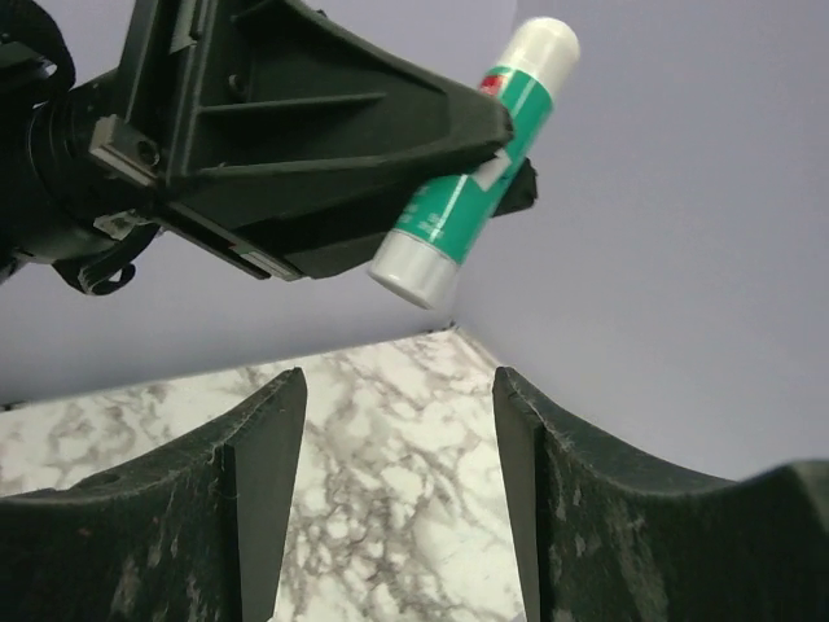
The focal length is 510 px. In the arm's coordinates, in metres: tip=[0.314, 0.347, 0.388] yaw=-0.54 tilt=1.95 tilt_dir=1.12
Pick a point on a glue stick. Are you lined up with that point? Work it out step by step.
Glue stick: pixel (419, 259)
Going straight down, the gripper lands at: (398, 381)
Error right in the picture ≈ -0.003 m
Error up in the picture ≈ -0.015 m (measured in the arm's xy plane; from this camera angle, the point appears above the landing spot)
Picture right, in the arm's axes = (cos(yaw), sin(yaw)) = (cos(-0.54), sin(-0.54)) = (0.858, -0.514)
Picture up, in the arm's axes = (-sin(yaw), cos(yaw)) = (0.514, 0.858)
Move = error right · picture right + error up · picture up = -0.003 · (0.858, -0.514) + (-0.015) · (0.514, 0.858) = (-0.010, -0.011) m
Goal = tip + move = (0.314, 0.347) + (-0.010, -0.011) = (0.304, 0.336) m
Length of the move = √((-0.010)² + (-0.011)²) = 0.015 m
Lined up (within 0.02 m)? 0.015 < 0.02, so yes
